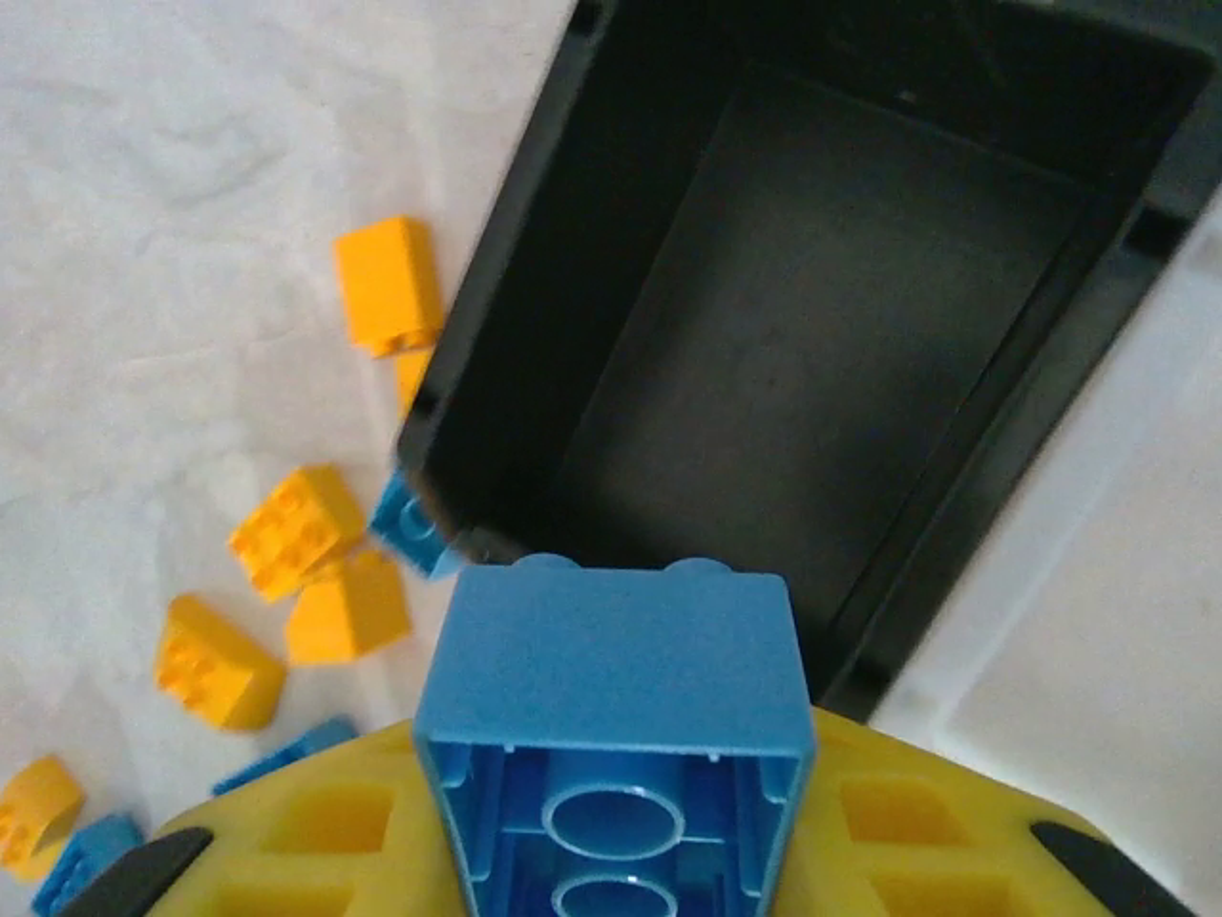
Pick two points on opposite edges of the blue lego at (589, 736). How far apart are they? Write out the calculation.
Real size ~ 3.1 cm
Edge pixels: (415, 736), (814, 736)
Size in pixels = 814 - 415 = 399 px
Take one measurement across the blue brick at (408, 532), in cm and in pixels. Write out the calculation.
Real size ~ 3.3 cm
Edge pixels: (382, 497), (440, 575)
Size in pixels = sqrt((440 - 382)**2 + (575 - 497)**2) = 97 px
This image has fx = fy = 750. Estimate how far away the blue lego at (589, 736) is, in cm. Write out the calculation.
Depth = focal length * real size / size in pixels = 750 * 3.1 / 399 = 5.8 cm
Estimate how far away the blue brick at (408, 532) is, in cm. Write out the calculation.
Depth = focal length * real size / size in pixels = 750 * 3.3 / 97 = 25.5 cm
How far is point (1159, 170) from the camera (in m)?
0.117
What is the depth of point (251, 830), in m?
0.063
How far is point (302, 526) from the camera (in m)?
0.271
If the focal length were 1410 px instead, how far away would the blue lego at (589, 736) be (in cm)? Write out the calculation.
Depth = focal length * real size / size in pixels = 1410 * 3.1 / 399 = 11.0 cm
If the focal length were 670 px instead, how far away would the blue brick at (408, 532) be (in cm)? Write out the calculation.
Depth = focal length * real size / size in pixels = 670 * 3.3 / 97 = 22.8 cm
